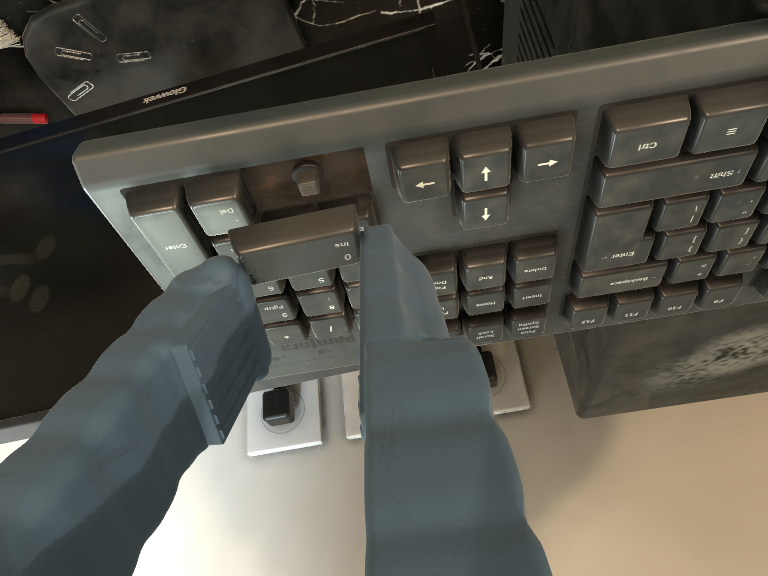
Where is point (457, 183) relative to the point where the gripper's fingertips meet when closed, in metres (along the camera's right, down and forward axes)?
(0.029, -0.031, 0.003)

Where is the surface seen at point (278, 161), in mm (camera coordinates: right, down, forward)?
(-32, -39, 188)

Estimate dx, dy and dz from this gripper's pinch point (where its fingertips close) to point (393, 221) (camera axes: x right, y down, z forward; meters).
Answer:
(0.008, -0.021, 0.023)

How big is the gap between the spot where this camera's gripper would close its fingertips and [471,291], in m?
0.066

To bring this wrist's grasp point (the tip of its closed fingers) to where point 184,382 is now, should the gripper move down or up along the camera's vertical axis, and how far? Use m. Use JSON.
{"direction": "down", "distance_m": 0.025}

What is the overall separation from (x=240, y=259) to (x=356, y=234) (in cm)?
3.3

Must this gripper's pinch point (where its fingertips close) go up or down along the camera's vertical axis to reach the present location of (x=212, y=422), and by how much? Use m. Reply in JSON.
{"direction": "down", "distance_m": 0.036}

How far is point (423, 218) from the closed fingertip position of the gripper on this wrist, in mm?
37

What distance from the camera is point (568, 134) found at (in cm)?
18.2

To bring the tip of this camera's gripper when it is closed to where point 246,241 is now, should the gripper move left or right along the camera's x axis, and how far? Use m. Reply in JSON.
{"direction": "left", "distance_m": 0.033}

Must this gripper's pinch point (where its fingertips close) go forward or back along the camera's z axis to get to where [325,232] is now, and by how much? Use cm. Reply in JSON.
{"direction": "back", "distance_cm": 2.1}

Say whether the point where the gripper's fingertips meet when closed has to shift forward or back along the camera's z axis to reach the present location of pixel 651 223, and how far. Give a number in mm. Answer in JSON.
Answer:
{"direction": "forward", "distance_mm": 30}

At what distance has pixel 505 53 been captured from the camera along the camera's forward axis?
553 millimetres

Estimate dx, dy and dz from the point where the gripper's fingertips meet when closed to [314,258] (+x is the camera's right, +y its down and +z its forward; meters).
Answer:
(-0.015, -0.006, -0.015)

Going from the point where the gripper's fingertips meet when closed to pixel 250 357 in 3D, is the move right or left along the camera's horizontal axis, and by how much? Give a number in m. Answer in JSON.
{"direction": "left", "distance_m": 0.033}

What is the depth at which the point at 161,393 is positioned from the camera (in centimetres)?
14.1

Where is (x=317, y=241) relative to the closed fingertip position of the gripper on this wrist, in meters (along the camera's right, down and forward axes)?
(-0.014, -0.011, -0.021)

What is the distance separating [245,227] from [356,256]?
33 millimetres

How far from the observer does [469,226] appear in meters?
0.210

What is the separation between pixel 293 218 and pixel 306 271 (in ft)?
0.058
